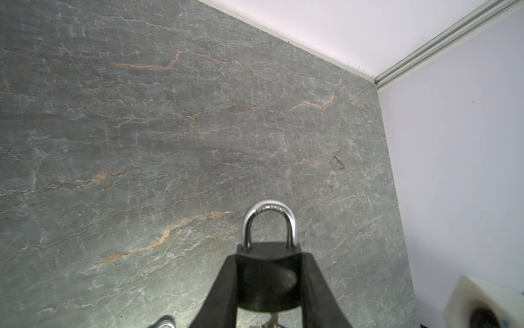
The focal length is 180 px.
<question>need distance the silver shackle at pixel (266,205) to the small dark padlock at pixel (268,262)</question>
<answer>0.023 m.</answer>
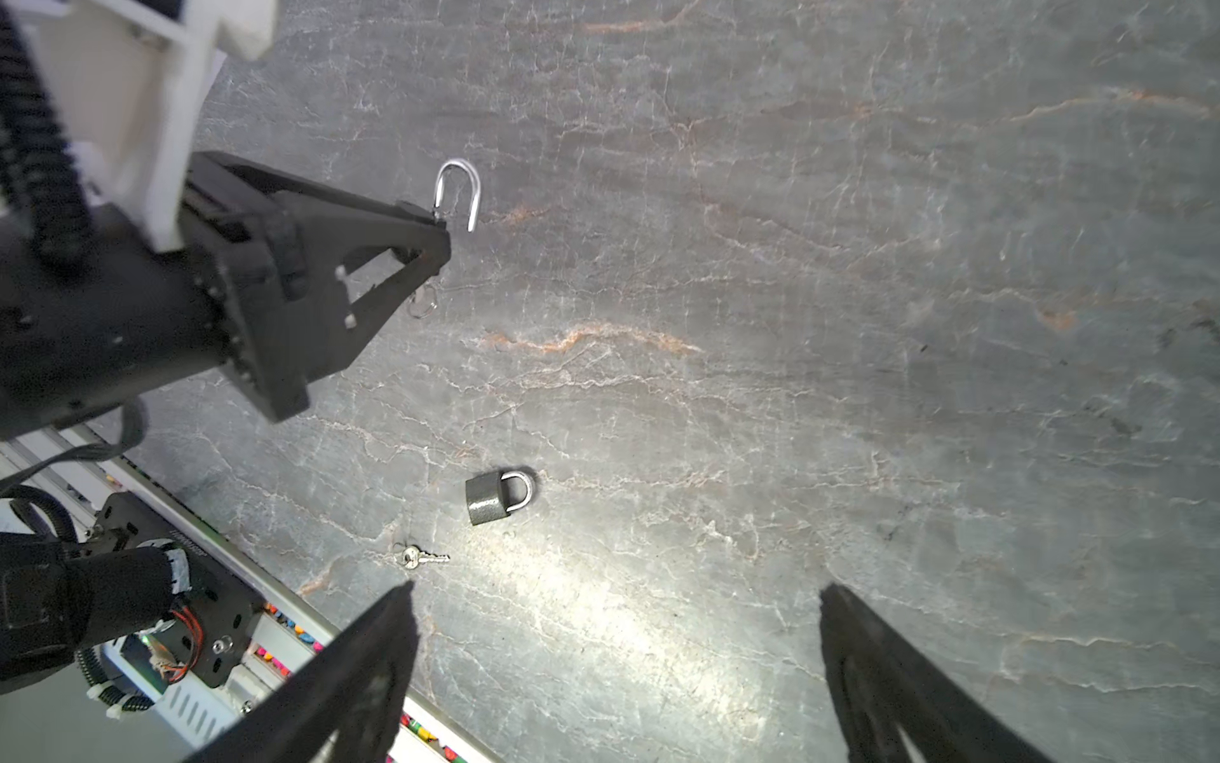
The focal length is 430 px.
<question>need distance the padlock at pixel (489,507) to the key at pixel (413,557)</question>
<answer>0.081 m.</answer>
